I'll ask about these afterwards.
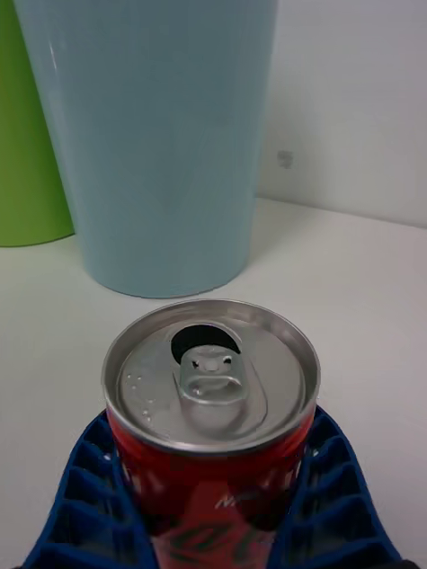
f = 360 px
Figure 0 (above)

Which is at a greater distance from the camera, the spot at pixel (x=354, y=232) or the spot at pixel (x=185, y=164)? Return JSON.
{"estimate": "spot at pixel (x=354, y=232)"}
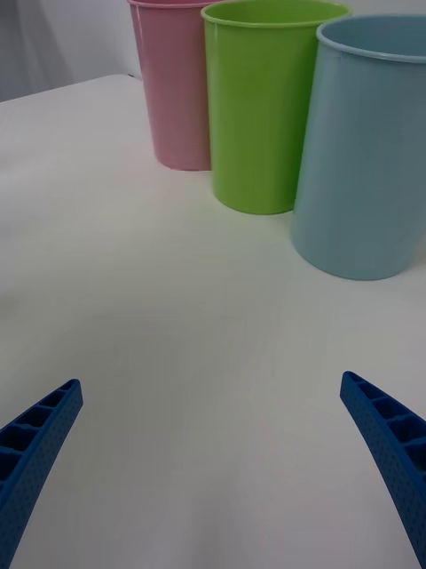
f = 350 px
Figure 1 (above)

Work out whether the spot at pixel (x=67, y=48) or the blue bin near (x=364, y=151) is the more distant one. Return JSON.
{"estimate": "spot at pixel (x=67, y=48)"}
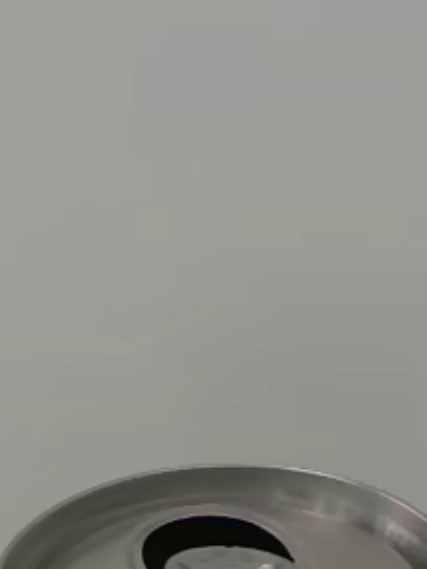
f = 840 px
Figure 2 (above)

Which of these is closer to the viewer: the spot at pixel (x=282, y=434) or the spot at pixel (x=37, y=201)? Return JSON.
{"estimate": "spot at pixel (x=282, y=434)"}
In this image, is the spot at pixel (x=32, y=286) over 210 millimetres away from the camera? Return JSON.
{"estimate": true}
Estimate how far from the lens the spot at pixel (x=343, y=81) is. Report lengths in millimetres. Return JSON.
{"estimate_mm": 420}
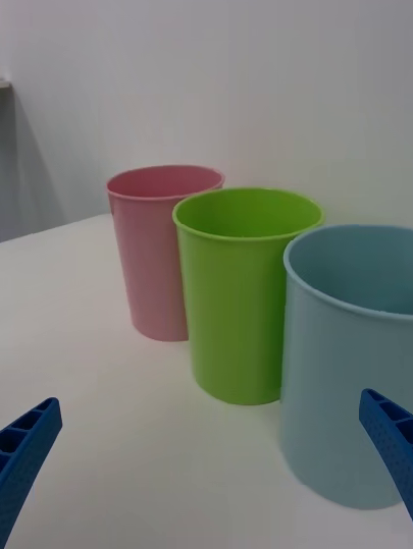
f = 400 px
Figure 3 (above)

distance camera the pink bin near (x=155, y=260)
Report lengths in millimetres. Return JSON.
{"estimate_mm": 524}
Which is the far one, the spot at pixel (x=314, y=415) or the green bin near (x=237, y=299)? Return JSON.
{"estimate": "green bin near (x=237, y=299)"}
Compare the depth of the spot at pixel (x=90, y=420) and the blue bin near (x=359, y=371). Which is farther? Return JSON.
{"estimate": "spot at pixel (x=90, y=420)"}
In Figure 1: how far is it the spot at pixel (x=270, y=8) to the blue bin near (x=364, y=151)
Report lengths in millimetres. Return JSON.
{"estimate_mm": 286}
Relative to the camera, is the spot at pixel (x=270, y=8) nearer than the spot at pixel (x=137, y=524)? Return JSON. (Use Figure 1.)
{"estimate": false}
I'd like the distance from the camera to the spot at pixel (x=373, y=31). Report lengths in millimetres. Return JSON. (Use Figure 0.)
{"estimate_mm": 302}
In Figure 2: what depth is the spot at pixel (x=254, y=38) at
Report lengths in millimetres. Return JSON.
{"estimate_mm": 438}
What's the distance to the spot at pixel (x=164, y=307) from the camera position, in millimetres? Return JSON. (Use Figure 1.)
{"estimate_mm": 376}
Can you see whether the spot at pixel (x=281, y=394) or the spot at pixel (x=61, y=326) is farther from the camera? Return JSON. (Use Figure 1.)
{"estimate": "spot at pixel (x=61, y=326)"}
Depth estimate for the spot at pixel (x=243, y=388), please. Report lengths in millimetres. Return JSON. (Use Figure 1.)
{"estimate_mm": 309}
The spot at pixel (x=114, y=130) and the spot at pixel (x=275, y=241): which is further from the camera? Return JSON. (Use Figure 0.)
{"estimate": "spot at pixel (x=275, y=241)"}
